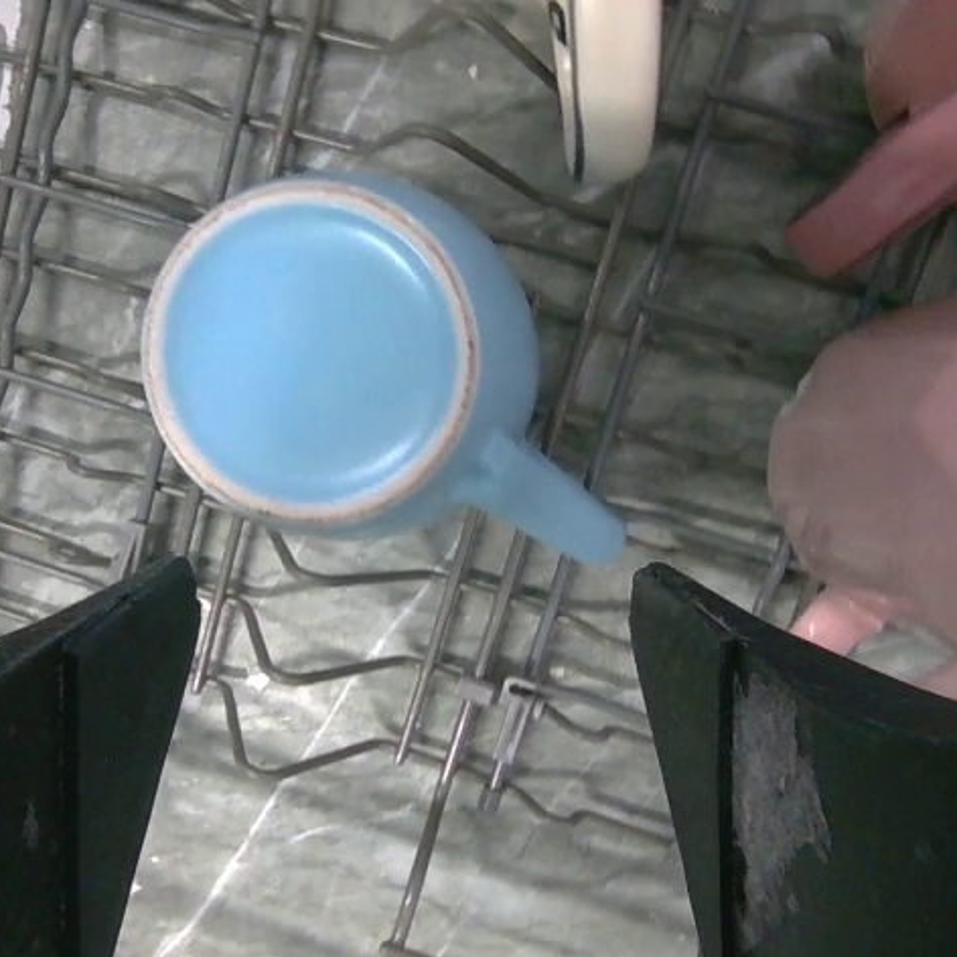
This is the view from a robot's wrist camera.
Measuring how far the pink mug at pixel (935,467) is from the blue mug at pixel (317,345), with the tape's end hooked on the blue mug at pixel (317,345), which way does the tape run across the photo: right or left? Answer in JSON.
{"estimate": "right"}
To approach the pink mug at pixel (935,467) from the side facing the blue mug at pixel (317,345), do I come in from the left or right, in the camera view? Answer in JSON.
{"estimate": "left"}
